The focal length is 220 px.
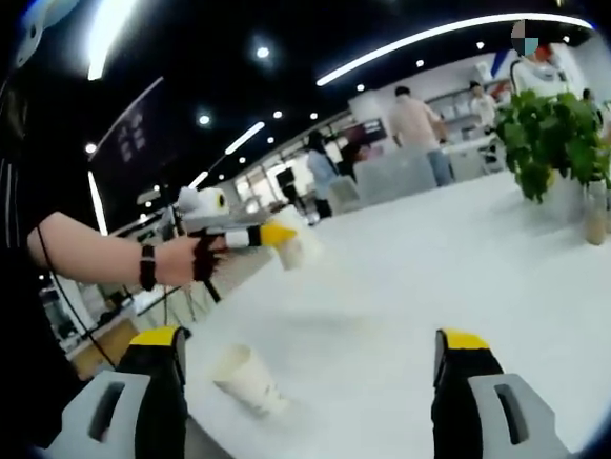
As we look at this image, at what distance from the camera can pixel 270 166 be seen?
17.196ft

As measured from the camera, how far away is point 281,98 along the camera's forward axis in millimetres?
3794

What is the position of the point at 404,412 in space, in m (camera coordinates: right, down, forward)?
(0.109, 0.202, 0.167)

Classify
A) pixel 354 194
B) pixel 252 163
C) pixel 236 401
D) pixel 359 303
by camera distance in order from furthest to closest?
pixel 252 163, pixel 354 194, pixel 359 303, pixel 236 401

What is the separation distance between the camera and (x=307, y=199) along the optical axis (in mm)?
5194

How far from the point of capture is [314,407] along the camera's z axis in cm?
22.5

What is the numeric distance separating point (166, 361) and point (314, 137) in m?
2.910

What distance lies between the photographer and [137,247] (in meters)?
0.268

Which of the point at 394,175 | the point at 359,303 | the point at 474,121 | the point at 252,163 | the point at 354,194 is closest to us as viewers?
the point at 359,303

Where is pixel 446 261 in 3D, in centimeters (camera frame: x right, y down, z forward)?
(30.3, 6.8, 40.9)

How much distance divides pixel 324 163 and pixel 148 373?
111.36 inches

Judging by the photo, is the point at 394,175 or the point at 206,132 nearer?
the point at 394,175

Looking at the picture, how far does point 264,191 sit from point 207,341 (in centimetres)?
501.3

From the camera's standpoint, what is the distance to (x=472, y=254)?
1.237ft

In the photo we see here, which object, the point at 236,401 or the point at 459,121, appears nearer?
the point at 236,401

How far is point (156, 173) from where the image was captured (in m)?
0.652

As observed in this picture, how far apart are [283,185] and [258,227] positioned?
483.8 cm

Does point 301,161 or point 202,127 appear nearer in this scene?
point 202,127

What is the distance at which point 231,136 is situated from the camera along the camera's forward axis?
446.4cm

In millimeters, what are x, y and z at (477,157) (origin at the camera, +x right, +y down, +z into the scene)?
(1994, -848, 1923)

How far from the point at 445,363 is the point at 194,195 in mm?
360

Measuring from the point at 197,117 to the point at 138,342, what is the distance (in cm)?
406.2

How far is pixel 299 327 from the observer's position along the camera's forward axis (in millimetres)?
429
